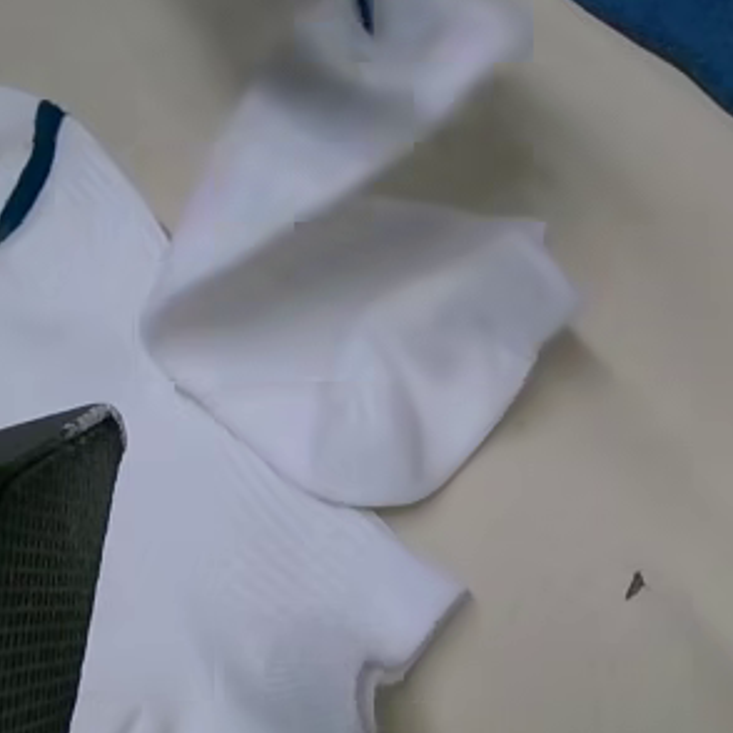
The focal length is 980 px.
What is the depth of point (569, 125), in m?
0.29
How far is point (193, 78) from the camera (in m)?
0.31
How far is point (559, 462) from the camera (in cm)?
23.0
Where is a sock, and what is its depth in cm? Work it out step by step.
Location: (360, 335)
Opposite edges: (230, 123), (548, 335)
Size in pixels = √((548 − 230)² + (335 − 123)²) = 382 px
Actual size ≈ 10.3 cm
Depth = focal length × actual size ÷ size in pixels = 980 × 10.3 ÷ 382 = 26.4 cm
